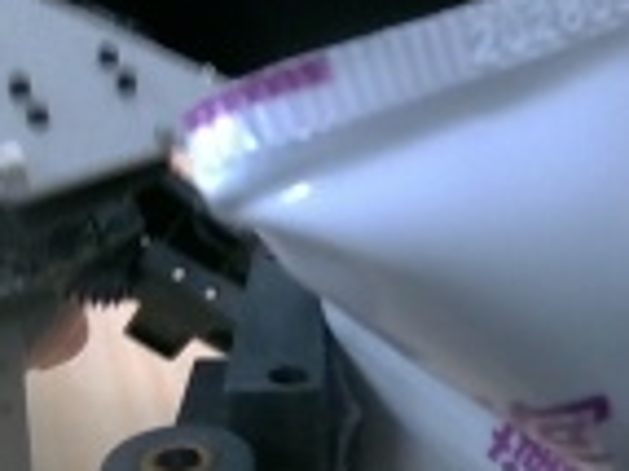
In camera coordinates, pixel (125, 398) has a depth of 41.5 centimetres.
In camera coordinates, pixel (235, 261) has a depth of 26.1 centimetres.
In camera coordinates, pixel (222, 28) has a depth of 86.6 centimetres.
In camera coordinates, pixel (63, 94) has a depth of 16.6 centimetres.
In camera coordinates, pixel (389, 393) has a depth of 8.2 centimetres.
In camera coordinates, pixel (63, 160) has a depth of 16.6 centimetres.
